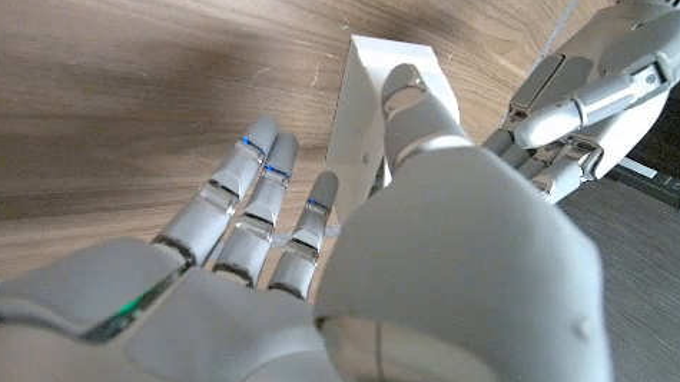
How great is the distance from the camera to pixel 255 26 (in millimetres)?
233

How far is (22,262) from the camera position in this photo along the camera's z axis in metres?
0.197

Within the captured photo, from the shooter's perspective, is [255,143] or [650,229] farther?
[650,229]

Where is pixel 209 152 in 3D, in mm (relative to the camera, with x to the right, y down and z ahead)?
(-108, -29, 254)

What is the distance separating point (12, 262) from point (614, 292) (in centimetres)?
210.7

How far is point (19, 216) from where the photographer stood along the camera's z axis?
0.609 feet

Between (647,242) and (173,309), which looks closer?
(173,309)

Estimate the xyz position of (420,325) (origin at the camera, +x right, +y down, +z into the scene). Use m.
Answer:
(0.014, 0.022, 0.057)

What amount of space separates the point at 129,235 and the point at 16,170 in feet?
0.269

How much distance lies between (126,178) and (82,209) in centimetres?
3.6

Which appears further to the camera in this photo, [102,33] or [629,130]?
[629,130]

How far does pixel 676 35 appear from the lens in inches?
8.57

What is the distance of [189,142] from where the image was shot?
23.9 cm

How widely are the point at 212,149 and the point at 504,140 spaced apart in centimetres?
24.2

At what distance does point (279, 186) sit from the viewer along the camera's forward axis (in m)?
0.140

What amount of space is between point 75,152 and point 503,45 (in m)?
0.496

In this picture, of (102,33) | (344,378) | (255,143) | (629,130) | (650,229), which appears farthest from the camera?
(650,229)

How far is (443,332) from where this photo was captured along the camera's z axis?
5.5 centimetres

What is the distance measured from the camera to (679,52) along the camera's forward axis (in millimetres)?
217

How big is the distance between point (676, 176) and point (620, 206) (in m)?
0.205

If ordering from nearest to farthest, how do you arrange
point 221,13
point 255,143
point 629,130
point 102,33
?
point 255,143 < point 102,33 < point 221,13 < point 629,130

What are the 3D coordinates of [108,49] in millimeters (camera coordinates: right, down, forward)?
(-138, -77, 182)

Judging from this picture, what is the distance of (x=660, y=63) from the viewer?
21.4 cm
